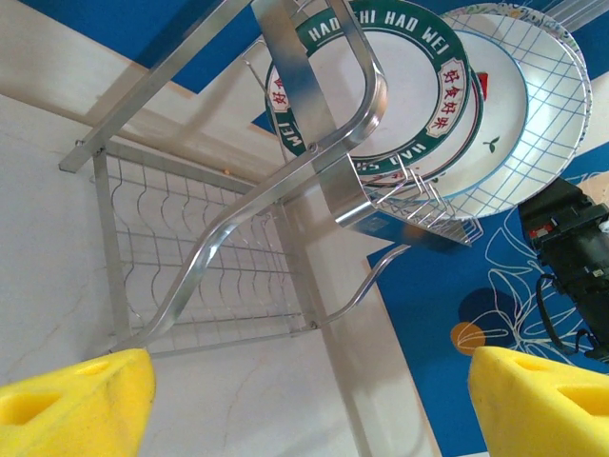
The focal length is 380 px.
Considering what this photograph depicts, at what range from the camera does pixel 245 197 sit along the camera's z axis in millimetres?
299

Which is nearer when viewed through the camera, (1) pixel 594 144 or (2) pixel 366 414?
(1) pixel 594 144

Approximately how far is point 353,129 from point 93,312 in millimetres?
377

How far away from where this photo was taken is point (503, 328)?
67.2cm

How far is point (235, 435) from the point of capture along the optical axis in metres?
0.513

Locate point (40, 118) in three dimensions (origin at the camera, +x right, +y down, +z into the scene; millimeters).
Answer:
(-353, -146, 493)

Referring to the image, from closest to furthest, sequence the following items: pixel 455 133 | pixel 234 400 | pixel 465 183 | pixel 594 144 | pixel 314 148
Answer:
pixel 314 148 < pixel 455 133 < pixel 465 183 < pixel 234 400 < pixel 594 144

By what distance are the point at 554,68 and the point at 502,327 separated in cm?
45.6

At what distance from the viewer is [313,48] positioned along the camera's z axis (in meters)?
0.357

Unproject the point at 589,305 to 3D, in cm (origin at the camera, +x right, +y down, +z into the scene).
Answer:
(26.2, 7.1, 34.0)

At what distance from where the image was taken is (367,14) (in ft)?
1.151

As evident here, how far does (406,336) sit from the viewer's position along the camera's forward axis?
0.768m

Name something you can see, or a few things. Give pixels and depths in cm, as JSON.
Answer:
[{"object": "grid-lined plate", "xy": [542, 114], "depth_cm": 39.2}, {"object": "green-rimmed lettered plate", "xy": [411, 93], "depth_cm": 32.9}]

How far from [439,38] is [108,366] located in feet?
1.176

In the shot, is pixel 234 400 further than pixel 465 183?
Yes

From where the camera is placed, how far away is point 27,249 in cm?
41.0

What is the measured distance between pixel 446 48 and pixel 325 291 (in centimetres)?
64.5

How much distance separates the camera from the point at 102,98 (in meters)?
0.538
